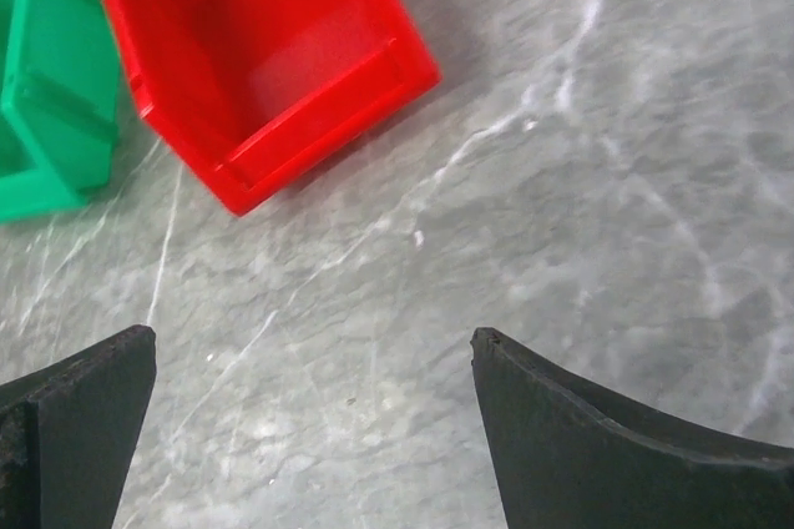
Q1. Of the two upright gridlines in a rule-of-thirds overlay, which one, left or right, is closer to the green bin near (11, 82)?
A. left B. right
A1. A.

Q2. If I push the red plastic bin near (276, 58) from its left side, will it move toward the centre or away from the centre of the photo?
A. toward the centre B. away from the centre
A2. A.

